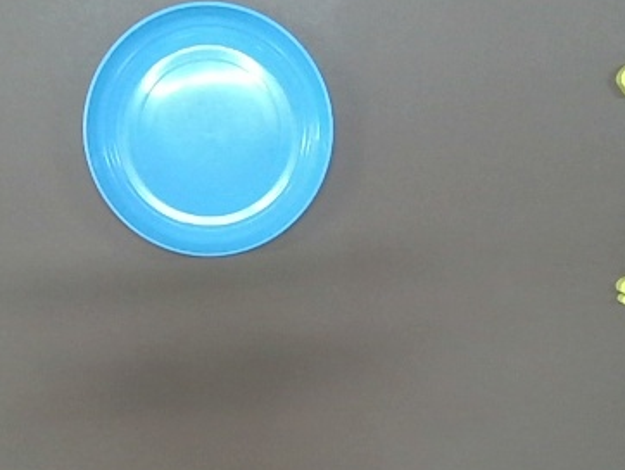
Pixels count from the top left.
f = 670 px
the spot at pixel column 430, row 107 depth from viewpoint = 57.4 centimeters
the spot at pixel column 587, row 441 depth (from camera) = 64.3 centimeters
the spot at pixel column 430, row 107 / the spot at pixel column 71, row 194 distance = 30.6 centimeters
